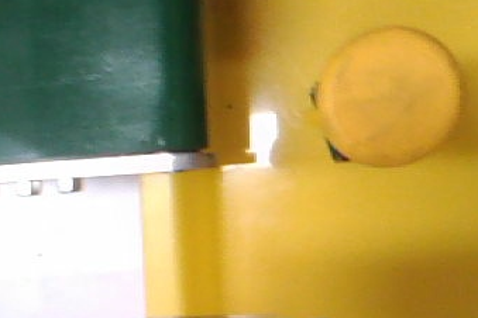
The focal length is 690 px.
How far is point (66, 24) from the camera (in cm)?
20.5
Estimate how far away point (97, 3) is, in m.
0.204
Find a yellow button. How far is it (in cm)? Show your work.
Pixel: (389, 89)
Edge pixels: (317, 96), (460, 96)
Span in the image = 460 - 317 = 143 px
Real span ≈ 3.7 cm
Distance from the camera = focal length · real span / span in the image = 690 · 3.7 / 143 = 17.9 cm
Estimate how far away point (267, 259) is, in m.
0.268
